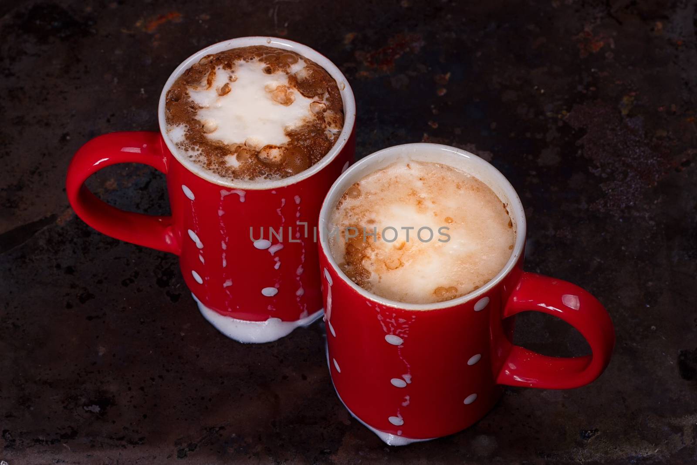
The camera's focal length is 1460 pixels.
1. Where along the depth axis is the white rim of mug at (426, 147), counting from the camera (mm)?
Around 597 millimeters.
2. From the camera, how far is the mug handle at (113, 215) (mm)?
Around 642 millimeters.
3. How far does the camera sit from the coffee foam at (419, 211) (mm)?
Around 586 millimeters.
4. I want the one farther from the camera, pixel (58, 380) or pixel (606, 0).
Pixel (606, 0).
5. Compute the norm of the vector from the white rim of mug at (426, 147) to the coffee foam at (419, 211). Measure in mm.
Around 29 millimeters.
